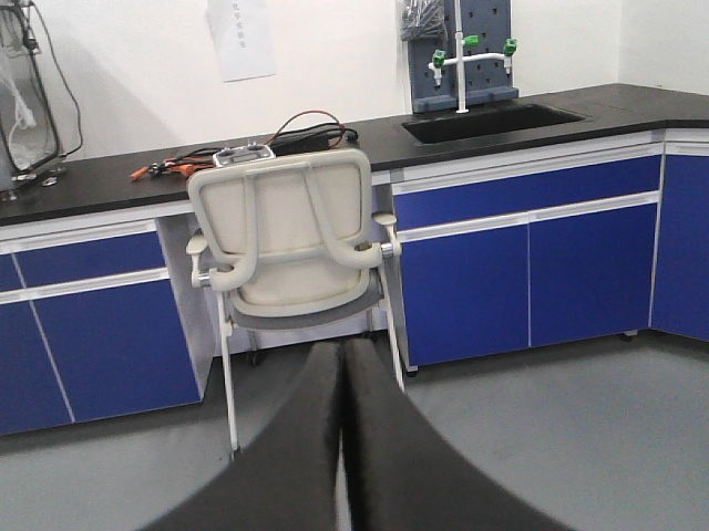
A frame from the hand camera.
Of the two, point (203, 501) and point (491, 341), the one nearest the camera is point (203, 501).
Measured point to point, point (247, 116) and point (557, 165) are 4 feet apart.
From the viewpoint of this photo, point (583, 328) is 6 feet away.
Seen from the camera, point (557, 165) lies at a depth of 5 feet.
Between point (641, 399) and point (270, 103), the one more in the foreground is point (641, 399).
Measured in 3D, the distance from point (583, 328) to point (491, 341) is 1 foot.
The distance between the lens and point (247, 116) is 7 feet.
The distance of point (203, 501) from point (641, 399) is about 6 feet.
